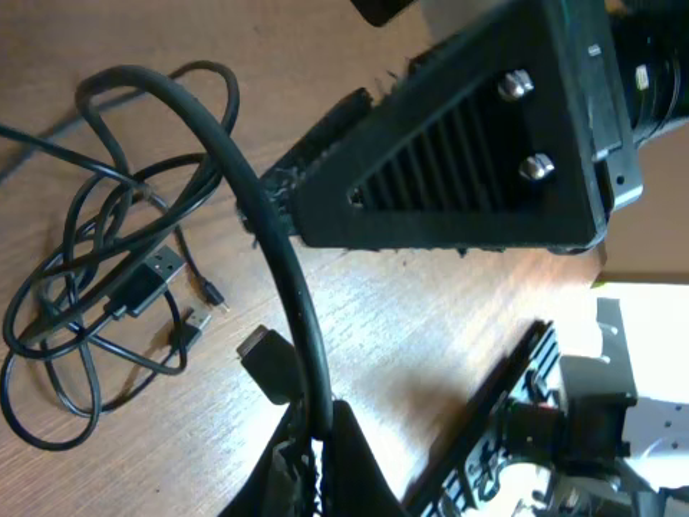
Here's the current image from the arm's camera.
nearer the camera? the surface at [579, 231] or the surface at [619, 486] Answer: the surface at [579, 231]
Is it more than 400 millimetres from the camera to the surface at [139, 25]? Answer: no
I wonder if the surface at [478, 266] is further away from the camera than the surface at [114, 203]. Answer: yes
